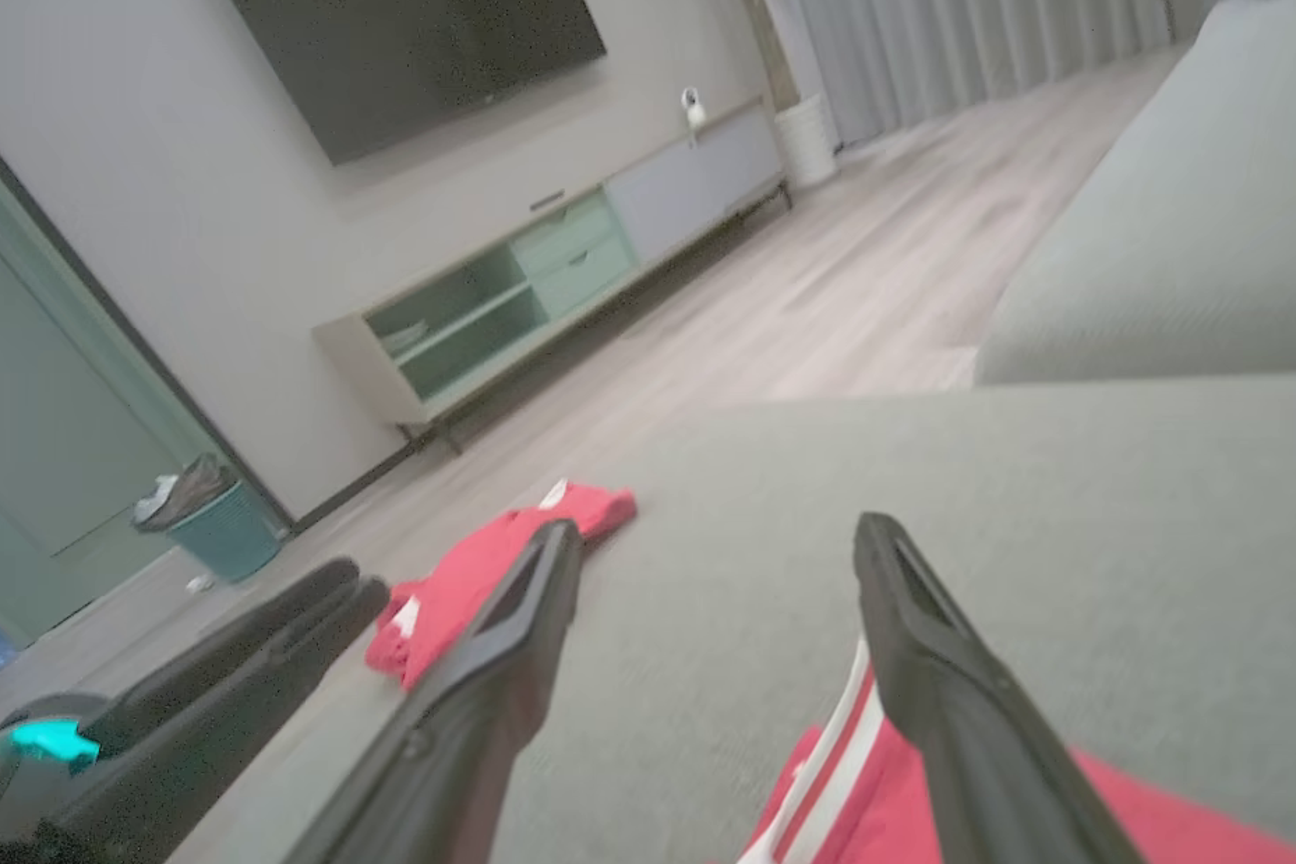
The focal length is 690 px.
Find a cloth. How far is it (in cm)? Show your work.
Location: (431, 607)
Endpoints: (367, 663), (595, 489)
Size in pixels = √((595 - 367)² + (663 - 489)²) = 287 px
True size ≈ 19.1 cm
Depth = focal length × true size / size in pixels = 690 × 19.1 / 287 = 45.9 cm
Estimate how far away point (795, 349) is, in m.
1.672
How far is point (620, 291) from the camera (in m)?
2.516
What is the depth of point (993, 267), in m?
1.570
